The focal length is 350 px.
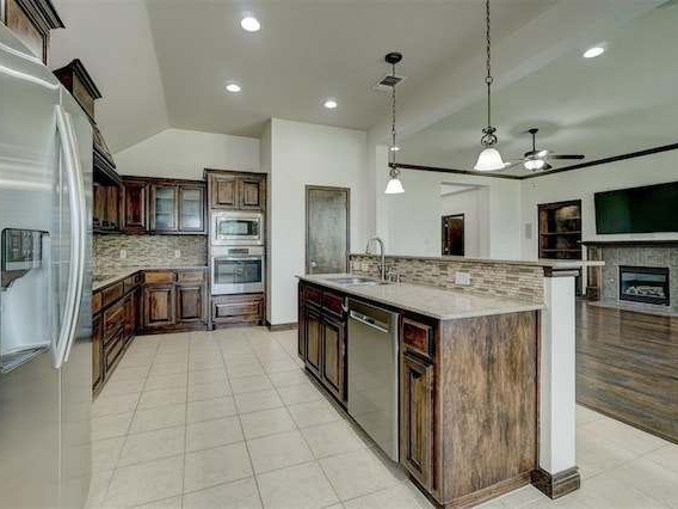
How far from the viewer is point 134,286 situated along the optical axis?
4.34 meters

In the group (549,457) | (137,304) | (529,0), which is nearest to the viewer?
(549,457)

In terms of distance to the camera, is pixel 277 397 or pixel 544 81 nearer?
pixel 277 397

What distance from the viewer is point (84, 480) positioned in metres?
1.52

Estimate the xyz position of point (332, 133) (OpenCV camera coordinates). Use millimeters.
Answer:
(-107, -1848, 5374)

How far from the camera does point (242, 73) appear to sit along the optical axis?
12.3 feet

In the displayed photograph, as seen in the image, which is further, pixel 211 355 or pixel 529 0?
pixel 211 355

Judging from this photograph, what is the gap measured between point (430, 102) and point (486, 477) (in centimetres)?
370

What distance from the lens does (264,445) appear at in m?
2.16

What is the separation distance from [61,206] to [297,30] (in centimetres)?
264

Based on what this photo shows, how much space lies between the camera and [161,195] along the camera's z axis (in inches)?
195

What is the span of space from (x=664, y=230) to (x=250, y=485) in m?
7.92

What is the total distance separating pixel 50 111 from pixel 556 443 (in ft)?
8.32

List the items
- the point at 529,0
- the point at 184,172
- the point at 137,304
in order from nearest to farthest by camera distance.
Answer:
1. the point at 529,0
2. the point at 137,304
3. the point at 184,172

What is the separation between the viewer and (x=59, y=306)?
3.65 ft

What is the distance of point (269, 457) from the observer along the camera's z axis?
2.04 m

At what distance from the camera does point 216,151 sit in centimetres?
567

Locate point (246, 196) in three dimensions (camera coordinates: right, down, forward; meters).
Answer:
(-1.36, -0.85, 5.13)

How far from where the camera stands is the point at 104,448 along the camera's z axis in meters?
2.09

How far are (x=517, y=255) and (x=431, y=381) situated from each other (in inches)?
329

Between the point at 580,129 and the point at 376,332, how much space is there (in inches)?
219

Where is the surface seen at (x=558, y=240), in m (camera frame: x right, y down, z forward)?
(5.15, -0.33, 8.49)

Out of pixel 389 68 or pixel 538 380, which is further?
pixel 389 68
